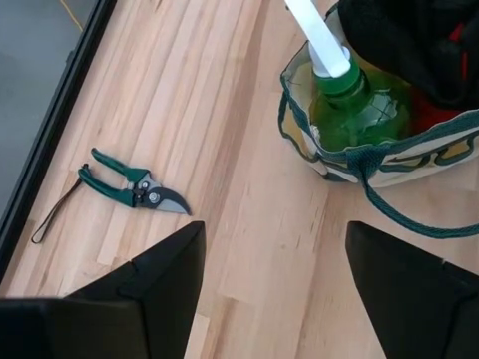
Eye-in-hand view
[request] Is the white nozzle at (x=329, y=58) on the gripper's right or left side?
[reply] right
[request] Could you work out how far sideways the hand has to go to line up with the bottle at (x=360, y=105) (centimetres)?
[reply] 7.5 cm right
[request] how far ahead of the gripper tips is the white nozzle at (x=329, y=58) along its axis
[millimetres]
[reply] 120 mm
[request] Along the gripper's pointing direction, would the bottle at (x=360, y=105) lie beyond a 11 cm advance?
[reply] yes
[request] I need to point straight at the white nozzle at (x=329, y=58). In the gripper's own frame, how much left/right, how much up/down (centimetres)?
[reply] 4.0 cm right, then 6.0 cm up
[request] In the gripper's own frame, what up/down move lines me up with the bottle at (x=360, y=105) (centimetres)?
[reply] 2.6 cm up
